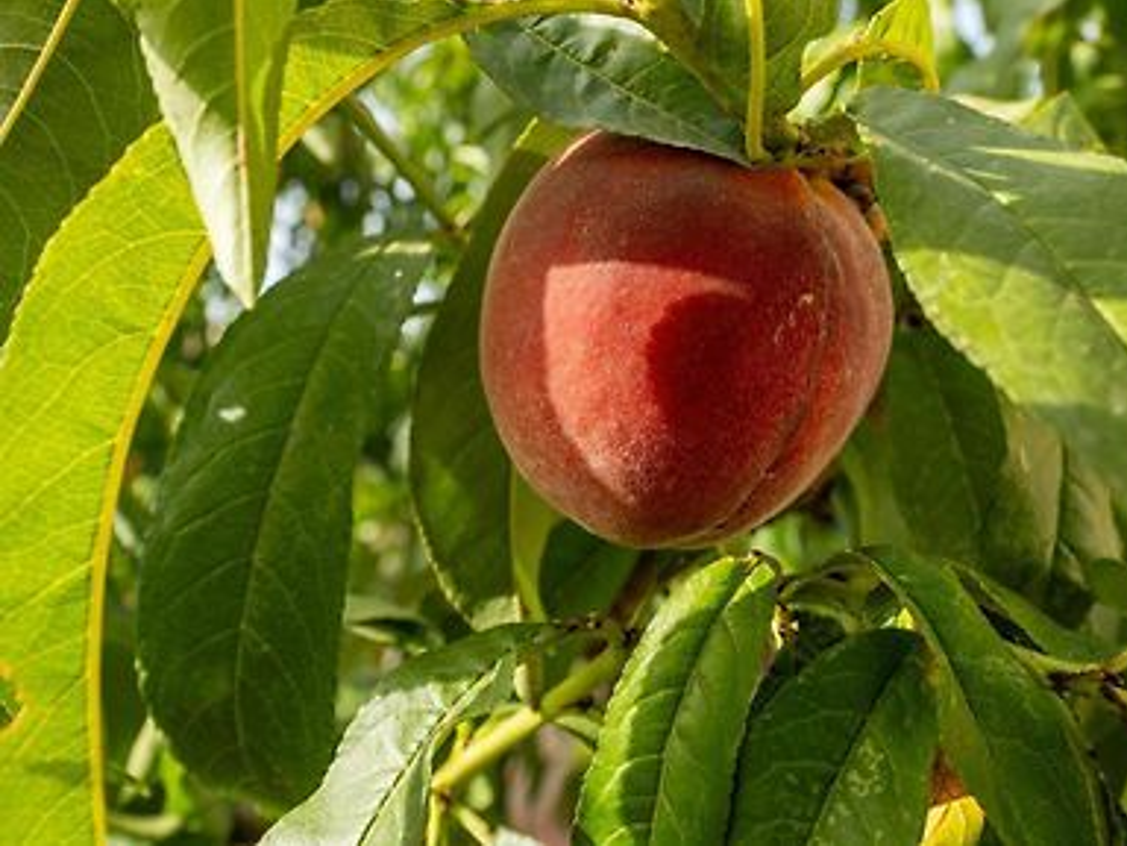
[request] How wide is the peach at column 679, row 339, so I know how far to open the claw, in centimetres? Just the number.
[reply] 6.8
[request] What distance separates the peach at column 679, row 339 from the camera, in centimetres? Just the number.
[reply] 45.9
